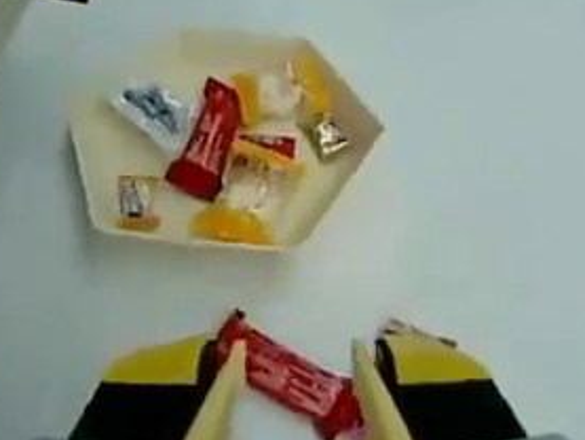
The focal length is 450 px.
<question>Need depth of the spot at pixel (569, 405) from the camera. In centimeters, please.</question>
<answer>22.8</answer>
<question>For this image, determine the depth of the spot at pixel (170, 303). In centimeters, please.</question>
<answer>25.0</answer>
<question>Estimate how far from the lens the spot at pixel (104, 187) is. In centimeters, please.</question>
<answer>27.3</answer>
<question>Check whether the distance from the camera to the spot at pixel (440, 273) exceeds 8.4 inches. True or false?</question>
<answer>true</answer>
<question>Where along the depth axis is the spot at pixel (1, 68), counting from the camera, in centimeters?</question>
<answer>34.1</answer>
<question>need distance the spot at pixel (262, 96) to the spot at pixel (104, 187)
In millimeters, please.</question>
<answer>130</answer>
